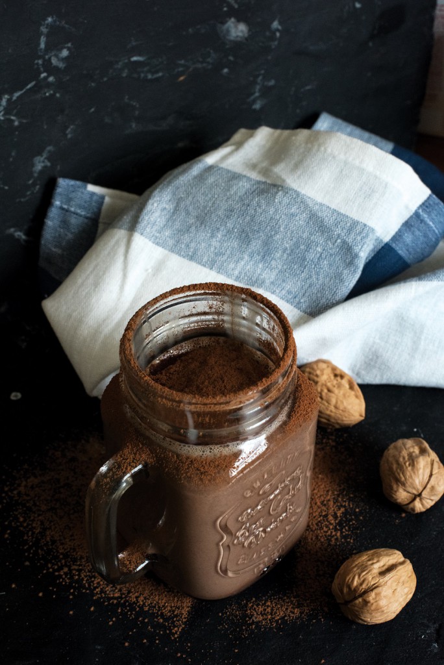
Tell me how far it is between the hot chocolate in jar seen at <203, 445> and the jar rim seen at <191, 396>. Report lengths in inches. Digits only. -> 1
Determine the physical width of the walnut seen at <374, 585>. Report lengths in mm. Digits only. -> 36
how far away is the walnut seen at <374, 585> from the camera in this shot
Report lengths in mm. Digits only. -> 456
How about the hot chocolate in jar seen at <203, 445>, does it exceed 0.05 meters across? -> yes
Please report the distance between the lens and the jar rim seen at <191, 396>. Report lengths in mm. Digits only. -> 403
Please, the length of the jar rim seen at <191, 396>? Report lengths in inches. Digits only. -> 3
